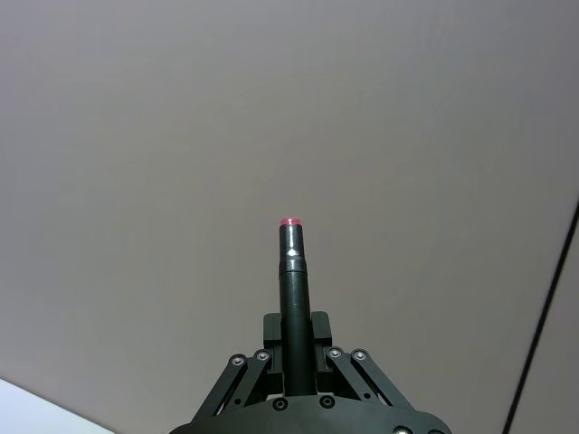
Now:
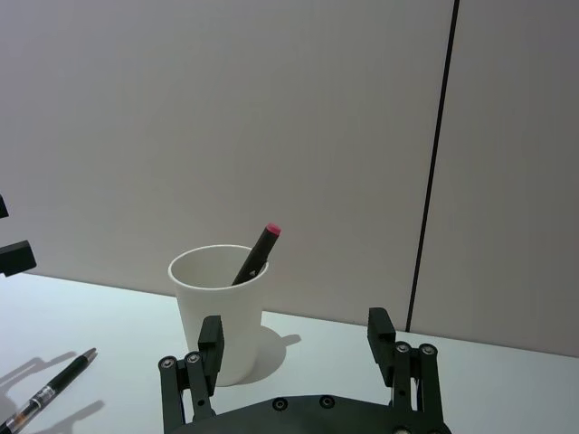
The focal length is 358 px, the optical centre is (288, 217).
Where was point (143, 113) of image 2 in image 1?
[180, 221]
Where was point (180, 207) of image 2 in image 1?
[193, 338]
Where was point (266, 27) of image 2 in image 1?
[350, 166]
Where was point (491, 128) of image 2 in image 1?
out of view
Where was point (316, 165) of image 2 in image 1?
[376, 335]
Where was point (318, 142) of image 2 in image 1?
[386, 309]
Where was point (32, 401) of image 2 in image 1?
out of view
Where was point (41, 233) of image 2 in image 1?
[18, 321]
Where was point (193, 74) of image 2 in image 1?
[250, 194]
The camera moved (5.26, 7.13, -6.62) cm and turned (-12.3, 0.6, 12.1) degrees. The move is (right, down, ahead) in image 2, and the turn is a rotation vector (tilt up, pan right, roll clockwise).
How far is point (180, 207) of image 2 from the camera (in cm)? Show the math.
Same point in image 1: (193, 338)
Lens distortion: small
Corrected for the turn = (193, 338) rotated by (12.3, -0.6, -12.1) degrees = (212, 274)
Parallax in y = 274 - 207 = 67 px
Pixels from centre = 274 - 217 = 57 px
Depth = (focal length * move down - pixels from centre * move ahead) / parallax = (358 * 7.13 - 57 * (-6.62)) / 67 = (2552.54 - (-377.34)) / 67 = 2929.88 / 67 = 43.7 cm
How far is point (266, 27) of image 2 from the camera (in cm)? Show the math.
Same point in image 1: (350, 166)
Lens distortion: small
Corrected for the turn = (350, 166) rotated by (12.3, -0.6, -12.1) degrees = (329, 72)
Parallax in x = 329 - 266 = 63 px
Pixels from centre = 329 - 288 = 41 px
Depth = (focal length * move right - pixels from centre * move ahead) / parallax = (358 * 5.26 - 41 * (-6.62)) / 63 = (1883.08 - (-271.42)) / 63 = 2154.5 / 63 = 34.2 cm
